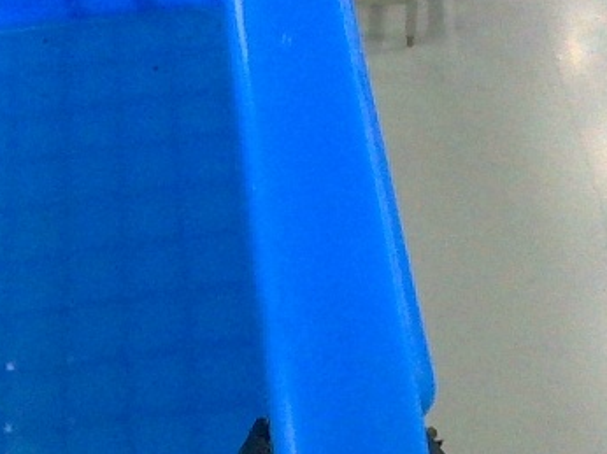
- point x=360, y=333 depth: 3.0 inches
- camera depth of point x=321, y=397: 2.9 inches
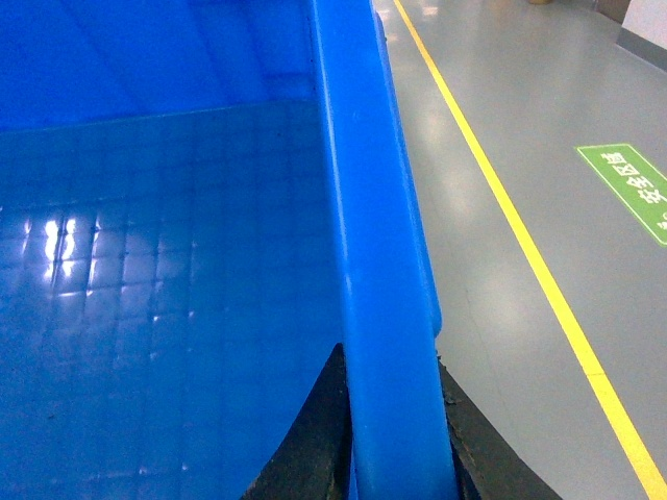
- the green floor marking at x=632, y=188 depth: 70.8 inches
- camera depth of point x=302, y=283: 9.5 inches
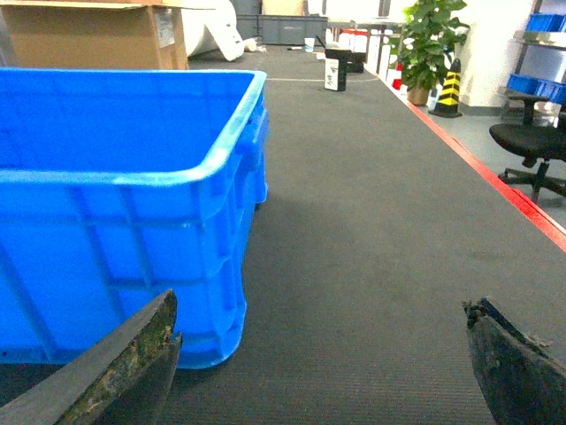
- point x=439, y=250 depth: 16.4 inches
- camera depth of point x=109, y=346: 2.9 inches
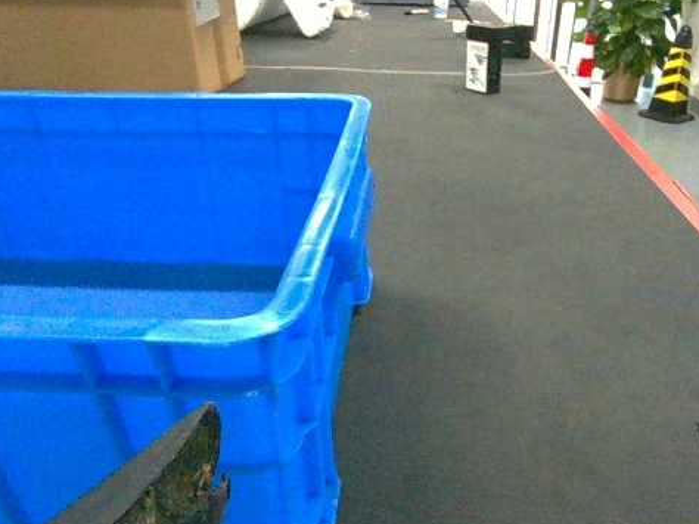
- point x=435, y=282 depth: 22.0 inches
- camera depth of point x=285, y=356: 9.3 inches
